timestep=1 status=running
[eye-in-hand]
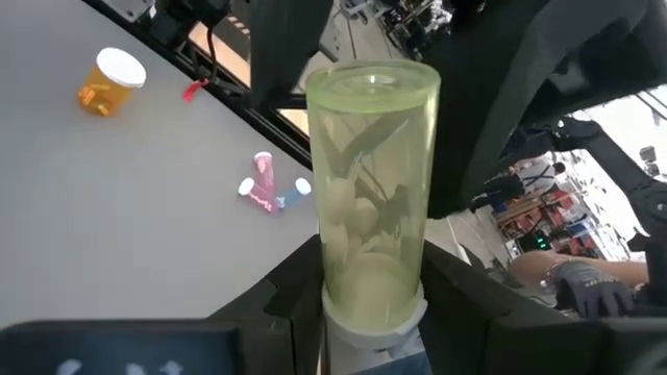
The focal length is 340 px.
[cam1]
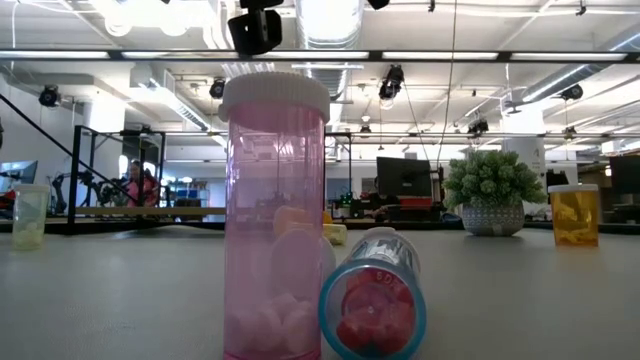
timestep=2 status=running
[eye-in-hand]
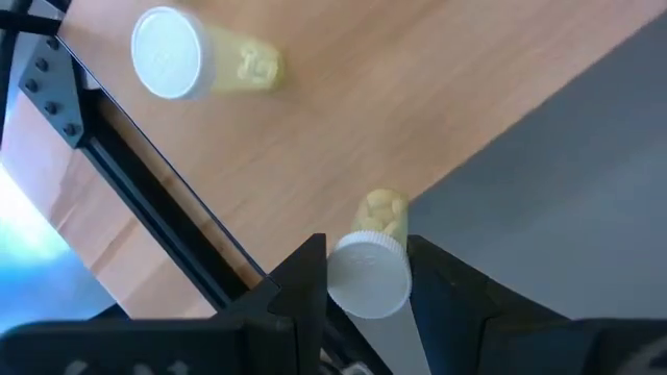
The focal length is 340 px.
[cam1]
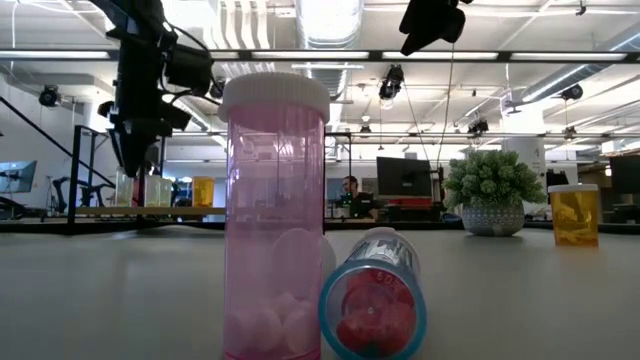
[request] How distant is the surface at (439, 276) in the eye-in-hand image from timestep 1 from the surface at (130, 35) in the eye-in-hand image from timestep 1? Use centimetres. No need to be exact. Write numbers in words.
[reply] Fifty-five centimetres
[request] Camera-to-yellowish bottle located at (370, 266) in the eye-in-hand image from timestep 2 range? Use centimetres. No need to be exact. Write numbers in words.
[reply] Ten centimetres
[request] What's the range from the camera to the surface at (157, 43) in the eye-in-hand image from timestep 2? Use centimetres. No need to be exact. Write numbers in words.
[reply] Ten centimetres
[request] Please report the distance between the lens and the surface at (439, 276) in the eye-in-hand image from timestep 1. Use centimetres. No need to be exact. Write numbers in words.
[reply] Eight centimetres
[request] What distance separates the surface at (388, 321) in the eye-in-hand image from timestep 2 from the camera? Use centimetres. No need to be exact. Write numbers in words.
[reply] Twenty-three centimetres
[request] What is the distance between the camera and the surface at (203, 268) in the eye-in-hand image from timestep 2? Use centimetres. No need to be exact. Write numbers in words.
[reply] Twenty-five centimetres
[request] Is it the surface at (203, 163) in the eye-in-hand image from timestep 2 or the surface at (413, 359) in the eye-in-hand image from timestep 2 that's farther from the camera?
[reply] The surface at (413, 359) in the eye-in-hand image from timestep 2
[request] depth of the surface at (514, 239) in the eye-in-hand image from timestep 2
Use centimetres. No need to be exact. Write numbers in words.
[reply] Nineteen centimetres
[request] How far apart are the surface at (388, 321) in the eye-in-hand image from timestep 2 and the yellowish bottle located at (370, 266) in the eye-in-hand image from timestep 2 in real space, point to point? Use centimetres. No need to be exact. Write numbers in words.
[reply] Fifteen centimetres
